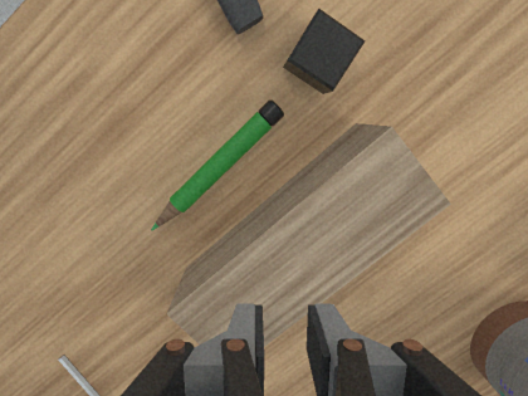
Q: After going 0.14 metres forward, am I still short of the spot at pixel x=210, y=113? Answer in JSON.
A: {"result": false}
Q: How far are the pincers' tips from the block located at x=311, y=235 in metres? Answer in JSON.
A: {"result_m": 0.047}
Q: Distance between end-effector fingertips and the driver bit located at x=83, y=382 in metres? Answer in JSON.
A: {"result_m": 0.177}
Q: How much should the hand move up or down, in its own frame, to line up with the cube located at x=323, y=53 in metres? Answer in JSON. Positive means up.
A: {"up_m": 0.094}
Q: From the wrist cam's point of view, where is the marker located at x=221, y=161 relative to the gripper's aim, horizontally and vertically in metres? Answer in JSON. Positive means right and up.
A: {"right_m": -0.027, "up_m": 0.044}
Q: is the spot at pixel x=210, y=113 left of the jaws
Answer in JSON.
A: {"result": true}
Q: From this vantage point, how far off is the marker located at x=221, y=161 in metres? Answer in JSON.
A: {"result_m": 0.177}
Q: which way to nudge the arm for the cube located at x=323, y=53, left or right
Answer in JSON.
A: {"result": "right"}
